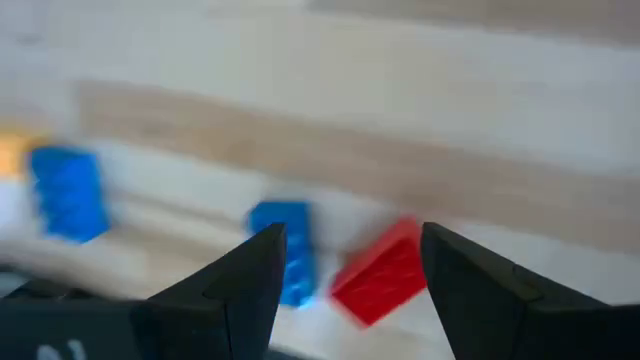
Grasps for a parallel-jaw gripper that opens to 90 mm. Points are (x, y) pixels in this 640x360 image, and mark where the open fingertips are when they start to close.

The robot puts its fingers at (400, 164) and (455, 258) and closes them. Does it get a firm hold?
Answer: No

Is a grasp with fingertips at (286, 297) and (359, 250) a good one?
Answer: No

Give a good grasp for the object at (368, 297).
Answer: [[349, 220], [404, 315]]

